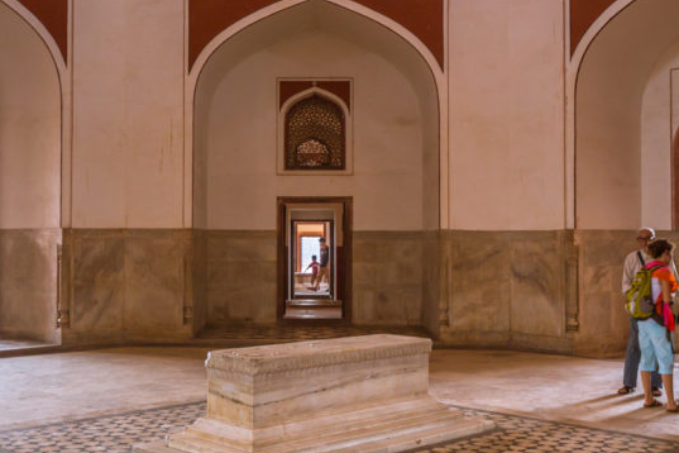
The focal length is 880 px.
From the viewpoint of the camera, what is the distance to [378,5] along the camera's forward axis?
354 inches

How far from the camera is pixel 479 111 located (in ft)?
28.9

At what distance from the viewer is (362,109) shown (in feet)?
33.8

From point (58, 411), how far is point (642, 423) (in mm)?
3424

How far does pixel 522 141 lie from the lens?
28.3 ft

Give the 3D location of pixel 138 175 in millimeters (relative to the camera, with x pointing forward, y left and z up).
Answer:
(8705, 1999, 505)

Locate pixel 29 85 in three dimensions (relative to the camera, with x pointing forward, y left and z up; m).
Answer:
(8.90, 3.15, 1.43)

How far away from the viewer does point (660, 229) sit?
351 inches

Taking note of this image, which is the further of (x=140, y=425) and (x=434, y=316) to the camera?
(x=434, y=316)

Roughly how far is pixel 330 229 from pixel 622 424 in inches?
481

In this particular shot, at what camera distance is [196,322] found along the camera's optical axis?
30.2ft

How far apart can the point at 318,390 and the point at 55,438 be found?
1.41 meters

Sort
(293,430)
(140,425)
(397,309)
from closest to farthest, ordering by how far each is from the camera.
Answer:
(293,430), (140,425), (397,309)

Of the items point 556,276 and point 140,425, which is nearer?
point 140,425

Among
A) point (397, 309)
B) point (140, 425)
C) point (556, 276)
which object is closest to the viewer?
point (140, 425)

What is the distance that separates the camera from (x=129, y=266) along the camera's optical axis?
8.65 m

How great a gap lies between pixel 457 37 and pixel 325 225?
9246 mm

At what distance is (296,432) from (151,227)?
17.1ft

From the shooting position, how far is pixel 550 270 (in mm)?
8434

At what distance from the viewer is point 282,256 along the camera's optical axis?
1026cm

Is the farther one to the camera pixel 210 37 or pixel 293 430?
pixel 210 37

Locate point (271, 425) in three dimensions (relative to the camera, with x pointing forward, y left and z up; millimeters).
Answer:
(3772, 298, -869)

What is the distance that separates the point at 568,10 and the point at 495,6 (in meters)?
0.71
